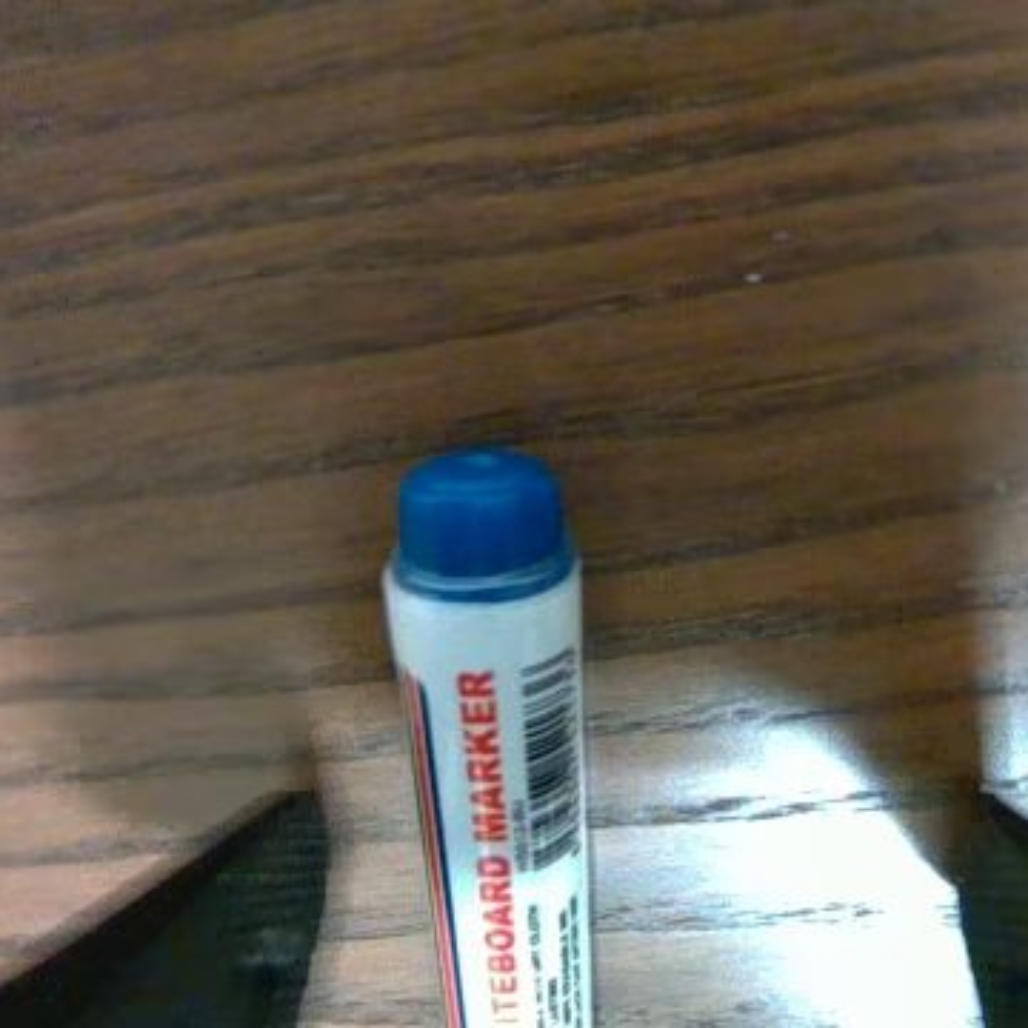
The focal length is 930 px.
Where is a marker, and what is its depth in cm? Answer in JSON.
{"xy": [486, 772], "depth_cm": 7.5}
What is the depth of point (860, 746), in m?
0.092
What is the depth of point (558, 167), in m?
0.074
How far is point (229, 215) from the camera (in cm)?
7.6
